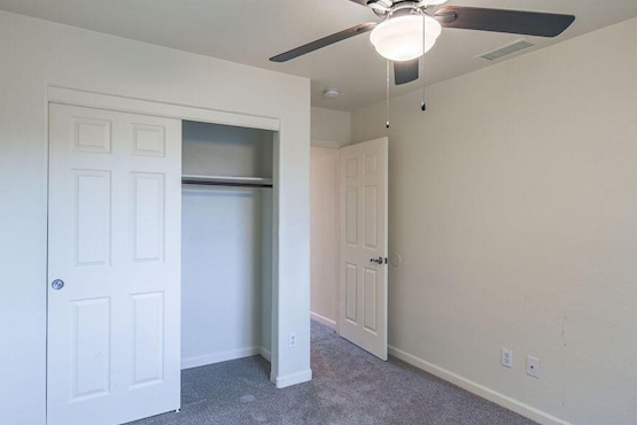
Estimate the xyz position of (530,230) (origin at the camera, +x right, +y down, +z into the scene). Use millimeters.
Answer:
(1468, 124, 2699)

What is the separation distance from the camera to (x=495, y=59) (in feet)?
9.09

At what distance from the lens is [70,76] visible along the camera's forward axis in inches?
87.3

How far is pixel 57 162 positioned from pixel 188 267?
4.77 ft

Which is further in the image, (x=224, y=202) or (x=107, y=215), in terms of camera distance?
(x=224, y=202)

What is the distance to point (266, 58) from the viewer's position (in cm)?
272

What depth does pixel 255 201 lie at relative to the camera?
368cm

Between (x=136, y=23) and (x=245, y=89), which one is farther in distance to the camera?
(x=245, y=89)

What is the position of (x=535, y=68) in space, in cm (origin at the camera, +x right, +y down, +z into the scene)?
(148, -99, 266)

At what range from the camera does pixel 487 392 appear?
9.62ft

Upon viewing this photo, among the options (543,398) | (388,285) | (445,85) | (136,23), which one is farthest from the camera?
(388,285)

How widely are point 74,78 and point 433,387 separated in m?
3.39

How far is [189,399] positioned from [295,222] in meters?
1.56

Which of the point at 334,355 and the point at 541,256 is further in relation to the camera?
the point at 334,355

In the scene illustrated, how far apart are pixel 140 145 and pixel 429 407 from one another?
2748mm

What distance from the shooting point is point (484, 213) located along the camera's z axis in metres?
2.99

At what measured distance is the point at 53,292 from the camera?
7.21 ft

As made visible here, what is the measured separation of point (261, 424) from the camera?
2.48 metres

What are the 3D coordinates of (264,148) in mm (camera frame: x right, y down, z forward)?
(-532, -622, 3660)

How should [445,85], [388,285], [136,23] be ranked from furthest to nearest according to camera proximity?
[388,285] → [445,85] → [136,23]

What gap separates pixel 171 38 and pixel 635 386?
3.44 metres

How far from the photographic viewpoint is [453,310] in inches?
126

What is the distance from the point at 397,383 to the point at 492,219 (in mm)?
1520
